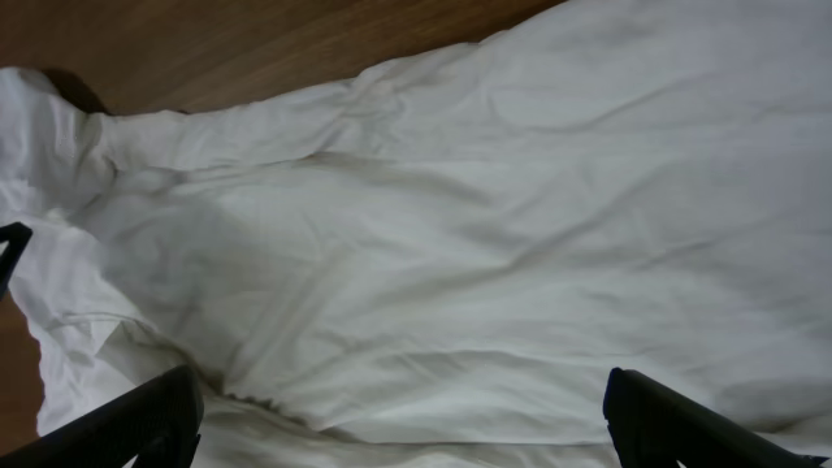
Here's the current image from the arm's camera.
* **Euclidean distance to the white fabric at (484, 222) from fingertips:** 5.7 inches
